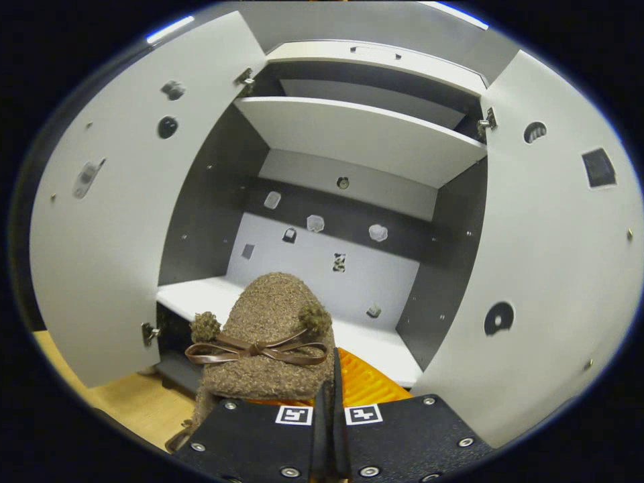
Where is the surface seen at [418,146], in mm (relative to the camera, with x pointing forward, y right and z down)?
(340, 181, -206)

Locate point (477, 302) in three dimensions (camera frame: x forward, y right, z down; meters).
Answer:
(0.199, 0.189, 0.083)

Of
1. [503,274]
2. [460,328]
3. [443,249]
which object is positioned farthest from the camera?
[443,249]

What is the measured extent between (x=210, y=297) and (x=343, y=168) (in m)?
0.479

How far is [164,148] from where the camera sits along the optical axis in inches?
8.78

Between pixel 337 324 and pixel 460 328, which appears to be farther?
pixel 337 324

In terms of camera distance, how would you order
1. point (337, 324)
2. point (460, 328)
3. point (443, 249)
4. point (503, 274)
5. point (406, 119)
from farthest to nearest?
point (337, 324), point (443, 249), point (406, 119), point (460, 328), point (503, 274)

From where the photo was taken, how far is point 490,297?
179 mm

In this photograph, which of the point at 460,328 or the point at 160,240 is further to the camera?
the point at 160,240

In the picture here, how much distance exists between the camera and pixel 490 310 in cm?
16.8

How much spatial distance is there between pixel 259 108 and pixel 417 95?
13.43 inches

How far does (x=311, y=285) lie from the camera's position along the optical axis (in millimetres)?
536

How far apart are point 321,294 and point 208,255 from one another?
307 millimetres

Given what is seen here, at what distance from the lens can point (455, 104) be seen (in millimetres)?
305

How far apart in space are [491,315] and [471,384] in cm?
8.9

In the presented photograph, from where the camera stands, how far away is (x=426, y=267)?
0.460 meters

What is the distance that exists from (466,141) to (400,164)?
20.4 cm

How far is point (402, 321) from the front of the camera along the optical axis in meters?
0.476

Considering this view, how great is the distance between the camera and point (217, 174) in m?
0.393

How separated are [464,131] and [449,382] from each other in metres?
0.547

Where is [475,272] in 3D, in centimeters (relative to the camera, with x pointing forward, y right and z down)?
(23.0, 20.5, 4.5)

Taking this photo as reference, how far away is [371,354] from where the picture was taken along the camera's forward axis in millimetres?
331

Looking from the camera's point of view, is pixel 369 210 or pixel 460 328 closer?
pixel 460 328
